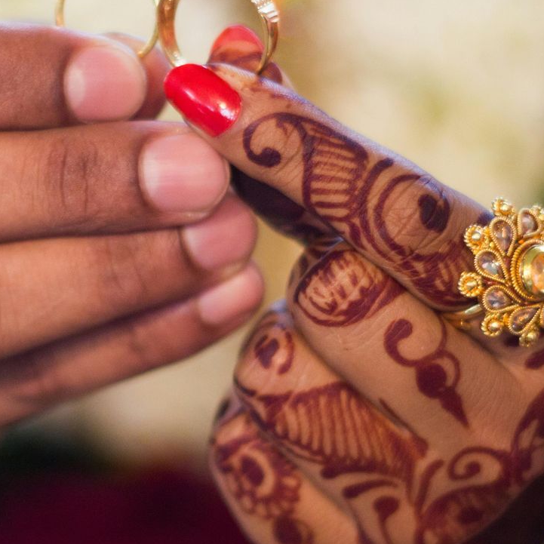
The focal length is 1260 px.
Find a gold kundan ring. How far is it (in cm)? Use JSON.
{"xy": [515, 274], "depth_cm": 20.1}
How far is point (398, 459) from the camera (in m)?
0.216
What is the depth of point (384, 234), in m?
0.200
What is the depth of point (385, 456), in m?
0.215
